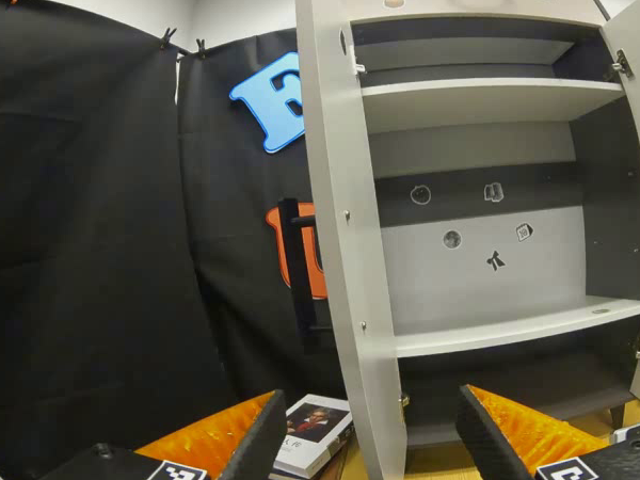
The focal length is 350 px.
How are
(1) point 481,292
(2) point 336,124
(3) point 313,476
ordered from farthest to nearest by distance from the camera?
1. (1) point 481,292
2. (3) point 313,476
3. (2) point 336,124

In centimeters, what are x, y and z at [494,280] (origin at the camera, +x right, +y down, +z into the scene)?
(35.4, 9.4, 62.7)

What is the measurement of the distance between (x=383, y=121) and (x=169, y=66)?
0.830 metres

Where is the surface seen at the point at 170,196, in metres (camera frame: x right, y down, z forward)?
(-0.431, -0.138, 0.901)

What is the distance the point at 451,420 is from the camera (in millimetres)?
489

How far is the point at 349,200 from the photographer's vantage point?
11.04 inches

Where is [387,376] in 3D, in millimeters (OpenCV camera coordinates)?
(74, 180, 361)

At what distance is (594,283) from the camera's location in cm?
53.4

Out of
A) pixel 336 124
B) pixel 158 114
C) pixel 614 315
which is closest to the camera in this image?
pixel 336 124

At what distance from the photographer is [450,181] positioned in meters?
0.626

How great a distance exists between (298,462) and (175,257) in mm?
657

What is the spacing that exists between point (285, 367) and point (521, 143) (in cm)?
88.3

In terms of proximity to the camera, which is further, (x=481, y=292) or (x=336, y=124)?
(x=481, y=292)

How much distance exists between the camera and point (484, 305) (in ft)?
2.086

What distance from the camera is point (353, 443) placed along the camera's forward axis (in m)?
0.632

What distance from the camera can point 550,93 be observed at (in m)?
0.400

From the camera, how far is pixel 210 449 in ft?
0.320

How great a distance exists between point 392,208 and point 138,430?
846mm

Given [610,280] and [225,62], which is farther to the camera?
[225,62]

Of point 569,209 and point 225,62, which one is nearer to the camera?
point 569,209

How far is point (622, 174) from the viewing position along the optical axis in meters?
0.407

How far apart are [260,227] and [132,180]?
38.4cm

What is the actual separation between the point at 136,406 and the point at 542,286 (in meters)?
0.995
